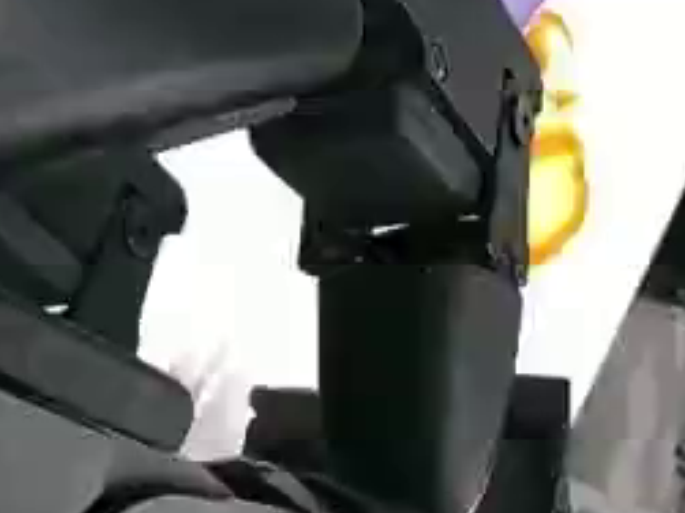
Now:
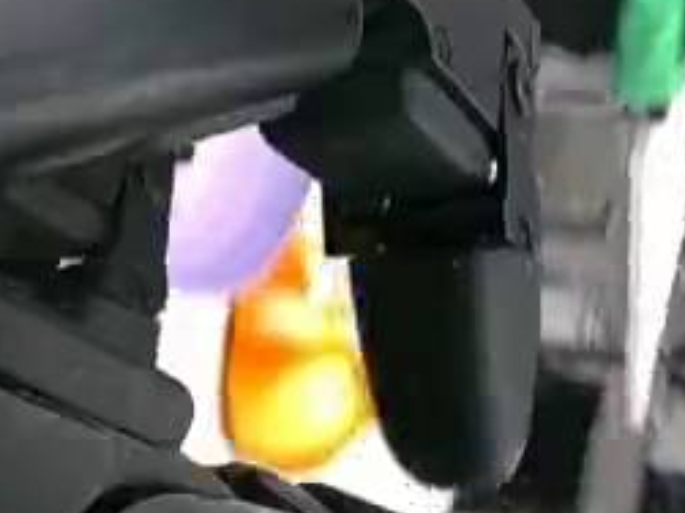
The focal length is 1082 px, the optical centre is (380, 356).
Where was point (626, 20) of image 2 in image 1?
out of view
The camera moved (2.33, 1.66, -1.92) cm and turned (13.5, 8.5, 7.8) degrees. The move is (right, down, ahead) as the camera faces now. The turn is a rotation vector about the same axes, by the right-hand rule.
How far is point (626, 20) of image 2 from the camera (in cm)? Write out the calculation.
Same point in image 1: out of view, so can't triangulate
Estimated depth: about 101.9 cm
